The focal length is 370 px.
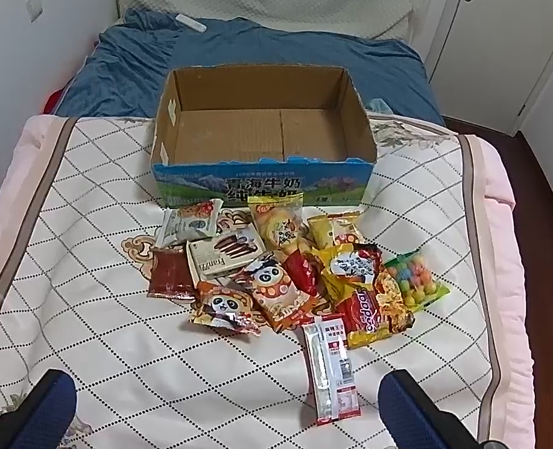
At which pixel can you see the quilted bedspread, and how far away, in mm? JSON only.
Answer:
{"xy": [114, 396], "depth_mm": 380}

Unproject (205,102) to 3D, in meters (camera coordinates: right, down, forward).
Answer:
(-0.133, -0.242, 0.699)

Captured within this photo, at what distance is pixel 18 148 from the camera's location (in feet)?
1.954

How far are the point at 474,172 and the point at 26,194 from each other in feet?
2.617

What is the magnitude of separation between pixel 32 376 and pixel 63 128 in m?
0.462

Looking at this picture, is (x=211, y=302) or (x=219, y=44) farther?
(x=219, y=44)

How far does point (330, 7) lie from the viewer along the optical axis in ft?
5.111

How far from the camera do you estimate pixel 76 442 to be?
347mm

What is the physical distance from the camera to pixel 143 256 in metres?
0.515

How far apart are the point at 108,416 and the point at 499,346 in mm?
569

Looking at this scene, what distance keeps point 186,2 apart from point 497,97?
1878 mm

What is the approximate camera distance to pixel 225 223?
21.75 inches

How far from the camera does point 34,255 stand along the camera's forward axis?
49.1 centimetres

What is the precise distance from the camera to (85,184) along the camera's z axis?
0.578m

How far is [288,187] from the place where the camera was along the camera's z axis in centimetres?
56.2

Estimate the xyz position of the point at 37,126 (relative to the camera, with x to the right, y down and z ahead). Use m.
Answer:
(-0.462, -0.207, 0.610)

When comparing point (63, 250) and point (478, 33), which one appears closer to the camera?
point (63, 250)

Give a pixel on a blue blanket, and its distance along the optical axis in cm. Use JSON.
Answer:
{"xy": [223, 53], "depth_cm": 143.3}

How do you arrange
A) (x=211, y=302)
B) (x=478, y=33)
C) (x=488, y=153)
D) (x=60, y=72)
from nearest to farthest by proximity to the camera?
(x=211, y=302), (x=488, y=153), (x=60, y=72), (x=478, y=33)
